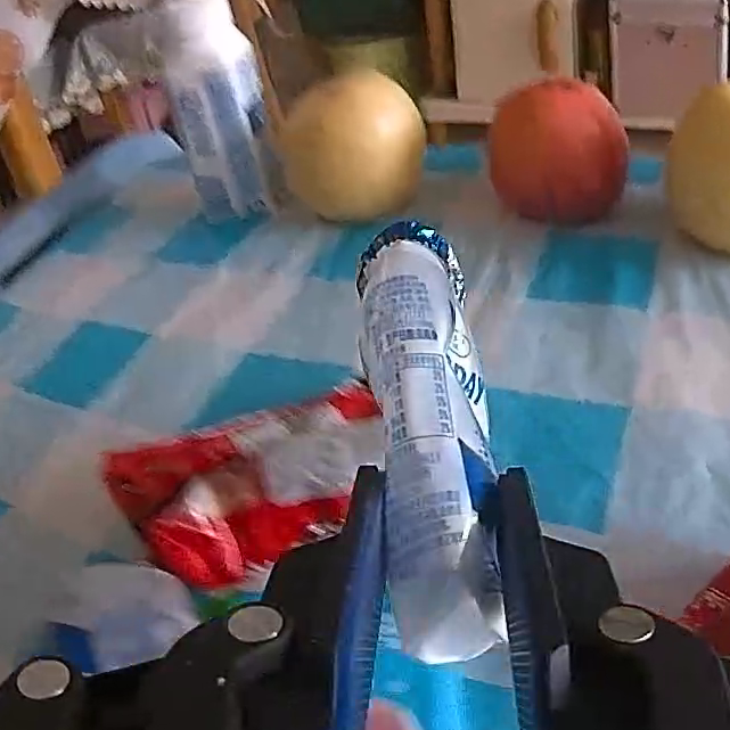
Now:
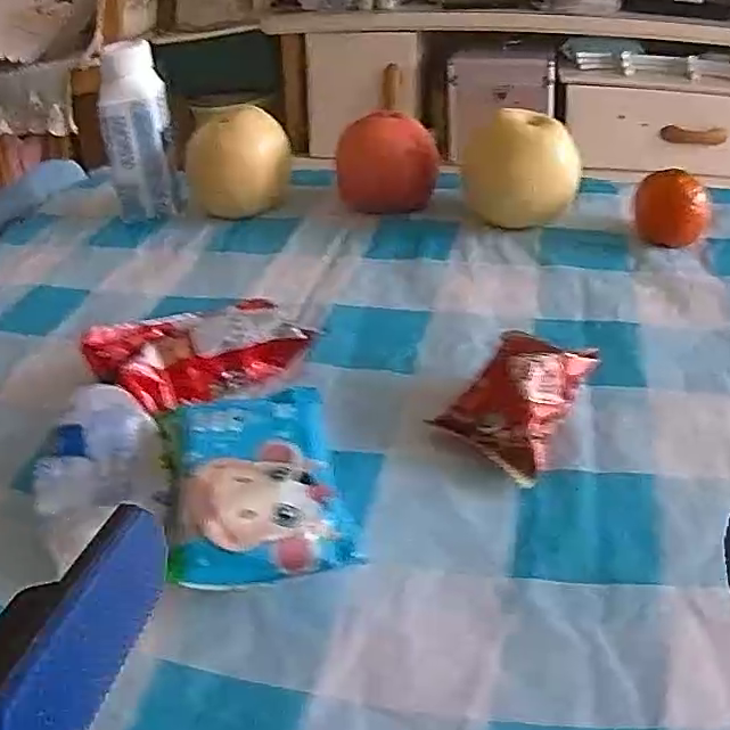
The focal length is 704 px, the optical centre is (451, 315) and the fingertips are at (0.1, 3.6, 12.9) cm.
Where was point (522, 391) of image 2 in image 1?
out of view
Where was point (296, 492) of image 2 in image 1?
out of view
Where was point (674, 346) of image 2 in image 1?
out of view
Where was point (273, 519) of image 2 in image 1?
out of view
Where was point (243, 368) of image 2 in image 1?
[339, 518]
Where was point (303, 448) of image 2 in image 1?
[423, 722]
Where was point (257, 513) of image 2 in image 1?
out of view
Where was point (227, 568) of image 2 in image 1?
out of view
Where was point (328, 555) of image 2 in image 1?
out of view
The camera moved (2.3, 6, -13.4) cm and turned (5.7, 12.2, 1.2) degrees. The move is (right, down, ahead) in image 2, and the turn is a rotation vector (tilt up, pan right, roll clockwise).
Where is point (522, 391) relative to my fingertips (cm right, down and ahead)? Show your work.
In image 1: out of view, so can't triangulate
Depth by eye ~ 29.1 cm
Right of the camera = (x - centre x) * depth / focal length = (522 - 451) * 29.1 / 704 = 2.9 cm
Down from the camera = (y - centre y) * depth / focal length = (391 - 315) * 29.1 / 704 = 3.1 cm
Offset = (right, down, depth) - fingertips = (2.9, 3.1, 29.1) - (0.1, 3.6, 12.9) = (2.8, -0.5, 16.2) cm
Is that point where the fingertips would close? no
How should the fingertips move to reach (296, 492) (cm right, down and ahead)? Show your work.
In image 1: out of view, so can't triangulate
Depth by eye ~ 24.0 cm
Right of the camera ~ -5.5 cm
Down from the camera ~ 6.3 cm
Offset = (right, down, depth) - fingertips = (-5.5, 6.3, 24.0) - (0.1, 3.6, 12.9) = (-5.6, 2.7, 11.1) cm
Is that point where the fingertips would close? no
